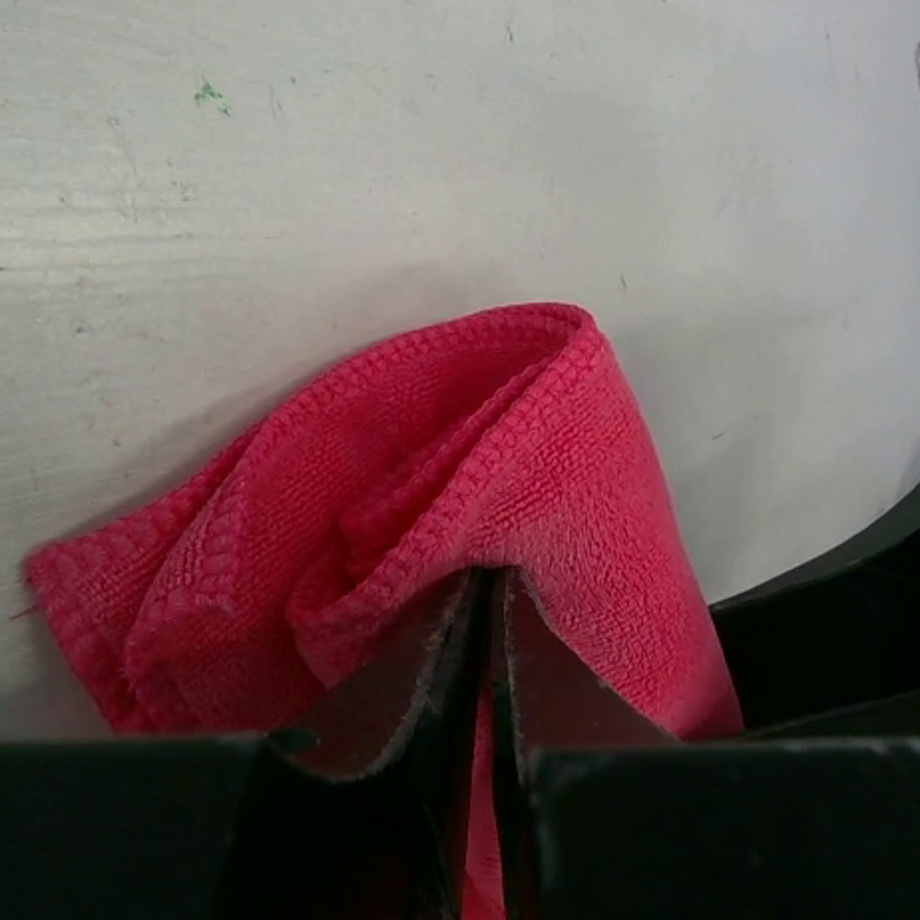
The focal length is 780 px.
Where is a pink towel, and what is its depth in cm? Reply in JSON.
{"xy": [480, 441], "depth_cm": 13.3}
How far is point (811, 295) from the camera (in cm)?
35.5
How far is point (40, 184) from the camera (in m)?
0.112
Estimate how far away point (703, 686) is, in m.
0.162
